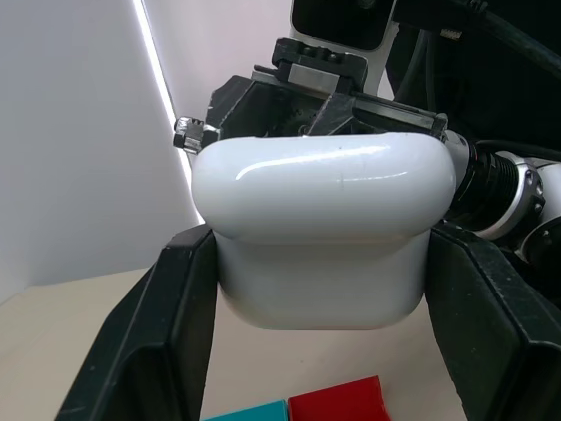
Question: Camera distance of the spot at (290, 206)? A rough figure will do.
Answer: Somewhere near 3 inches.

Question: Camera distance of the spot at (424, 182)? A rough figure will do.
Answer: Somewhere near 3 inches.

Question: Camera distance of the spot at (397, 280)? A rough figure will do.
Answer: Somewhere near 3 inches.

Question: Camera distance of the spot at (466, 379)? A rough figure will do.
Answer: Somewhere near 3 inches.

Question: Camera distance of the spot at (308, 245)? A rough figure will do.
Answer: Somewhere near 3 inches.

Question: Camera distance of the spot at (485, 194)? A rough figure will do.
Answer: Somewhere near 10 inches.

